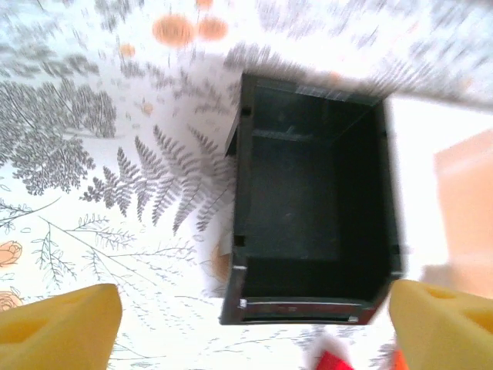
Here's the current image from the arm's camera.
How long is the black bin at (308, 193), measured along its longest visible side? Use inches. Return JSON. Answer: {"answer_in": 7.1}
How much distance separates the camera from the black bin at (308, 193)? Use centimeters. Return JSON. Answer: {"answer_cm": 28.5}
